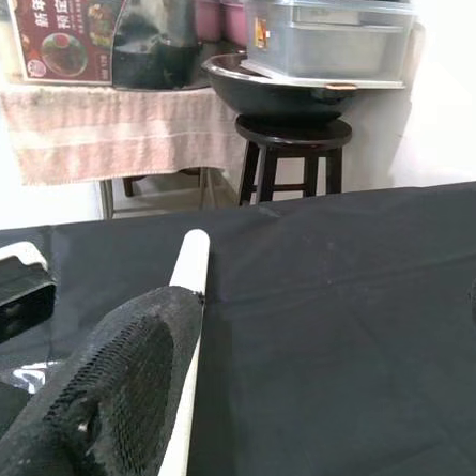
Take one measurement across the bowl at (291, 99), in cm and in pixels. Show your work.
Real size ≈ 28.2 cm
Edges: (206, 72), (339, 115)
Size in the image = √((339 - 206)² + (115 - 72)²) = 140 px
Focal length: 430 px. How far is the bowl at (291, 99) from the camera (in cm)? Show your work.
Distance = focal length · real size / size in the image = 430 · 28.2 / 140 = 86.6 cm
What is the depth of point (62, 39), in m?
0.885
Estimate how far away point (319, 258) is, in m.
0.472
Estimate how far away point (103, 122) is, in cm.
97.2
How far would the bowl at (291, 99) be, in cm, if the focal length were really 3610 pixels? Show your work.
Distance = focal length · real size / size in the image = 3610 · 28.2 / 140 = 727.2 cm
